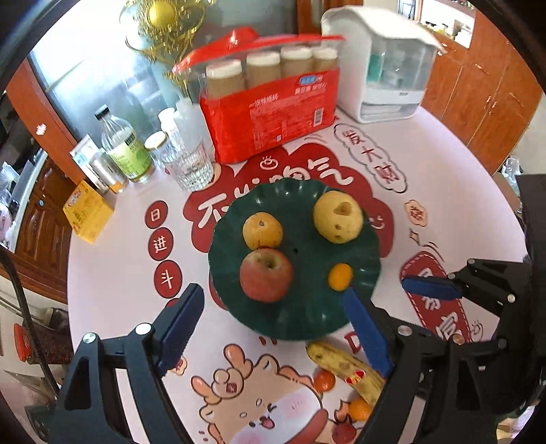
Q: What distance is the spot at 161,227 from the camera at? Roughly is fine.
A: 343 millimetres
Q: What's the as-the-crow-flies distance from the spot at 390,384 to the spot at 177,105? Roughly is fine.
A: 459 millimetres
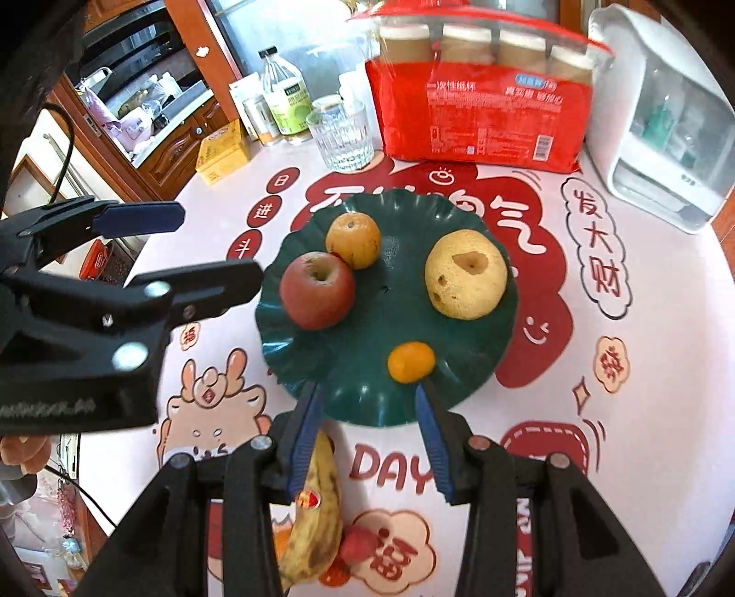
Q: What distance is the spot at 562,217 from the camera at? Roughly is fine.
A: 265 millimetres
Q: What's the as-the-crow-flies distance from the spot at 261,210 to the spot at 562,217? Roughly is fine.
A: 403 millimetres
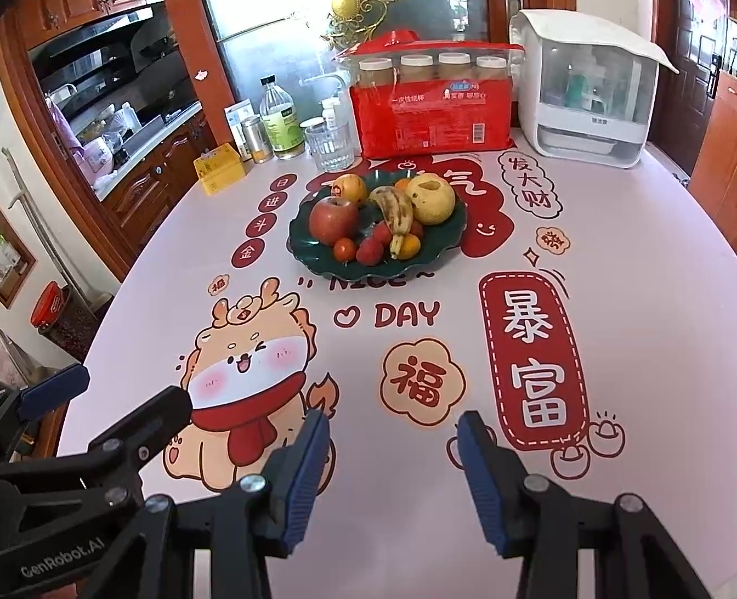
Q: What distance is the spot at 385,314 from the camera at? Roughly is fine.
A: 365 millimetres
Q: What's the as-the-crow-flies distance from the spot at 450,438 to the spot at 301,318? Roughly is fine.
A: 213 millimetres
